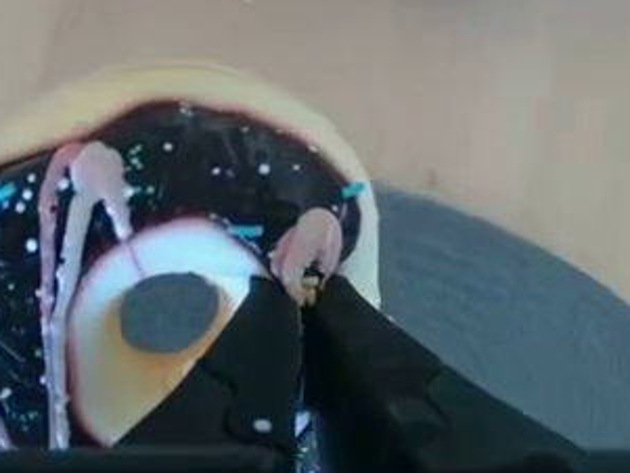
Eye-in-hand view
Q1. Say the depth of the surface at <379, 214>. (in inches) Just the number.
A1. 7.3

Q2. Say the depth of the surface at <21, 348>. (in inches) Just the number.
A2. 4.2

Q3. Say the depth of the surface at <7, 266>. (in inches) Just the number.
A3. 4.1

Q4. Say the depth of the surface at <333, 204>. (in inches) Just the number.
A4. 4.7

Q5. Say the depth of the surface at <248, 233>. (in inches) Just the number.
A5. 4.3

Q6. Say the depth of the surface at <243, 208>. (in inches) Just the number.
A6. 4.4

